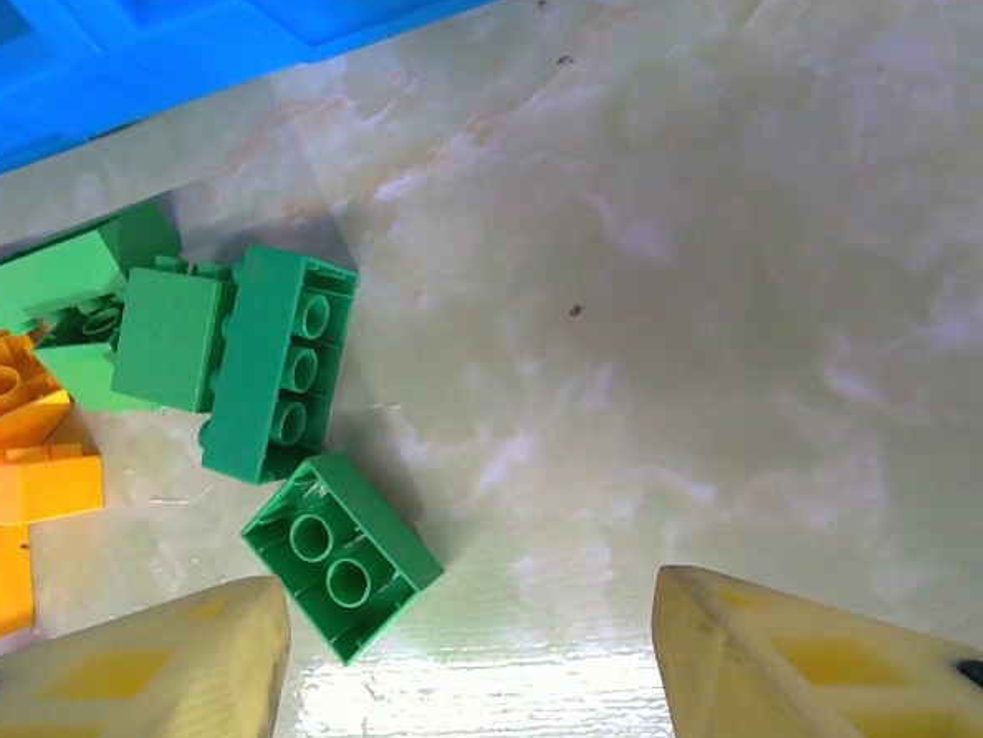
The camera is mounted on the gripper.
* **the green brick located at (83,265) along-axis offset from fingertips:** 118 mm
* **required lateral move for the orange lego located at (47,482):** left
* **the green lego located at (341,548) approach depth from the fingertips:** 72 mm
* **TCP line-up move for the green brick located at (83,265):** 116 mm to the left / 14 mm up
* **the orange lego located at (47,482) depth value:** 209 mm
* **the green lego located at (341,548) lateral offset from the jaws:** 35 mm to the left
